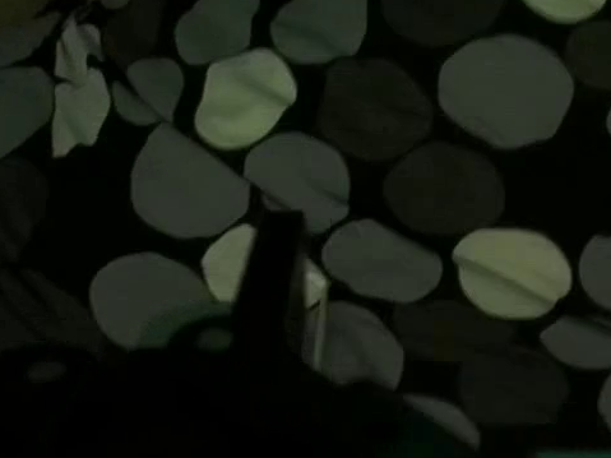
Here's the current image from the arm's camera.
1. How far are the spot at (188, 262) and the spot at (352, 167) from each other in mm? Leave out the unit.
144
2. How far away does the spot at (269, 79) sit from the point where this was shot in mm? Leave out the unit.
640
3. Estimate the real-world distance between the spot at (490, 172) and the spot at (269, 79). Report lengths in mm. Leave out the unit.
164
